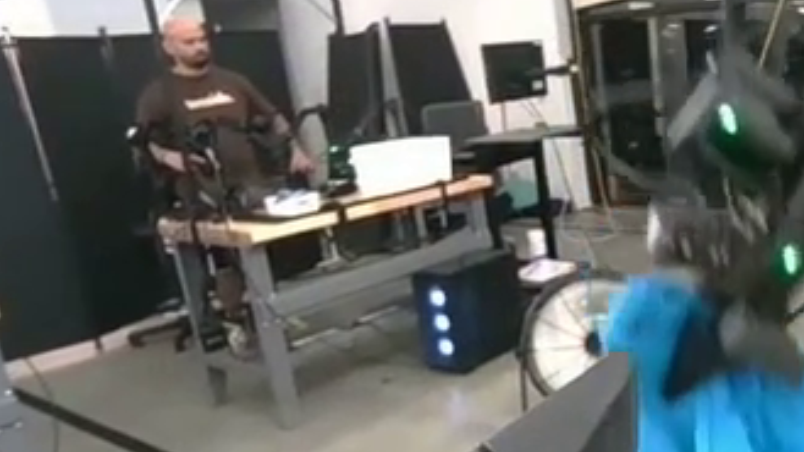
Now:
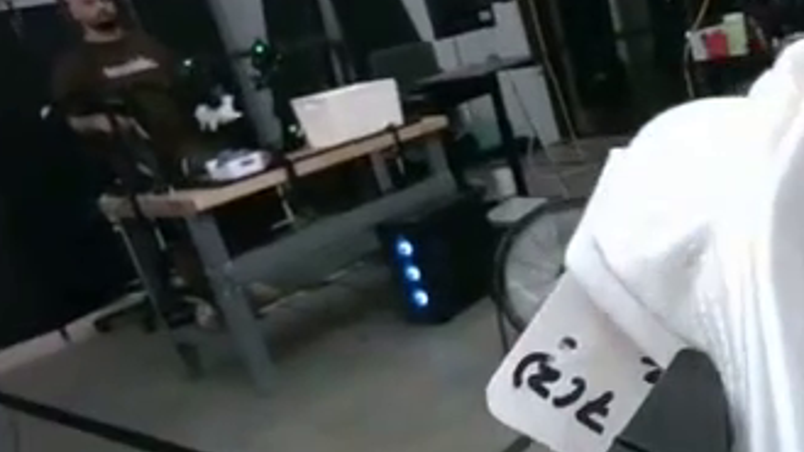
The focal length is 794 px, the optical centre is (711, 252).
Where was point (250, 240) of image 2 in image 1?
[294, 275]
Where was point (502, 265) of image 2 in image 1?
[530, 324]
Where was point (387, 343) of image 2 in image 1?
[408, 388]
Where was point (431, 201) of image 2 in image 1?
[467, 255]
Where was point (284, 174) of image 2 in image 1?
[336, 217]
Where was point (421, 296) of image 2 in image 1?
[446, 346]
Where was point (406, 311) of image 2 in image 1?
[431, 359]
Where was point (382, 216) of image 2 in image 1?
[419, 264]
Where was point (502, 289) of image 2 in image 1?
[527, 348]
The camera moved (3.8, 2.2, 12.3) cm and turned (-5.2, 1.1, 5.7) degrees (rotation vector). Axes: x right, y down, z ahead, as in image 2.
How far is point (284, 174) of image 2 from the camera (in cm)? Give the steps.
Same point in image 1: (336, 217)
Lens distortion: small
Corrected for the turn = (336, 217) rotated by (5.2, -1.1, -5.7) degrees = (310, 183)
Parallax in x = 310 - 284 = 26 px
Pixels from centre = 310 - 711 = -401 px
Depth = (focal length * move right - pixels from centre * move ahead) / parallax = (794 * 3.8 - (-401) * 12.3) / 26 = (3017.2 - (-4932.3)) / 26 = 7949.5 / 26 = 305.8 cm
